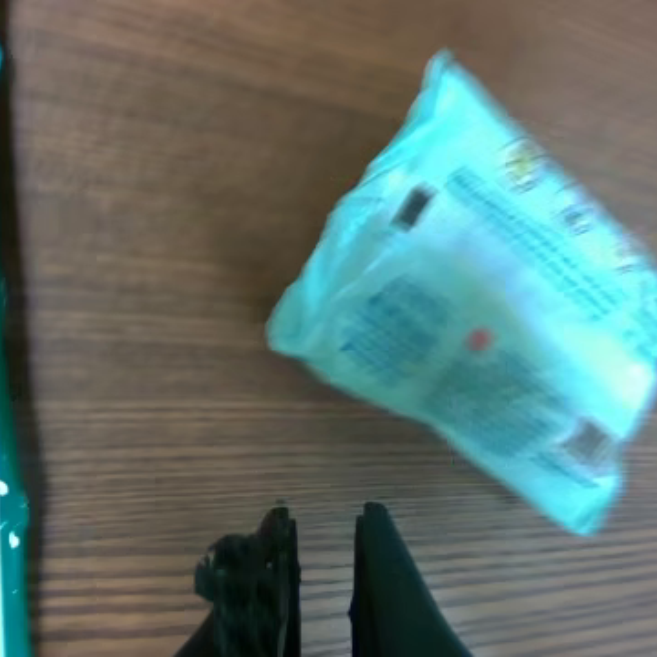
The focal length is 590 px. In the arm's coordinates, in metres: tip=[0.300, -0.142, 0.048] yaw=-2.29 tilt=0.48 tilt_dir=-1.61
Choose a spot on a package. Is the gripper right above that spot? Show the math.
Package: pixel (482, 309)
Going straight down, the gripper lands at: (235, 420)
Error right in the image ≈ 0.057 m
Error up in the image ≈ 0.030 m
Image right, in the arm's axes = (cos(yaw), sin(yaw)) = (cos(-2.29), sin(-2.29)) = (-0.659, -0.752)
Image up, in the arm's axes = (-sin(yaw), cos(yaw)) = (0.752, -0.659)
Move = error right · image right + error up · image up = 0.057 · (-0.659, -0.752) + 0.030 · (0.752, -0.659) = (-0.015, -0.063) m
Target = tip + move = (0.300, -0.142) + (-0.015, -0.063) = (0.285, -0.205) m
Length of the move = √((-0.015)² + (-0.063)²) = 0.065 m
Lined up (within 0.02 m)? 0.065 ≥ 0.02, so no
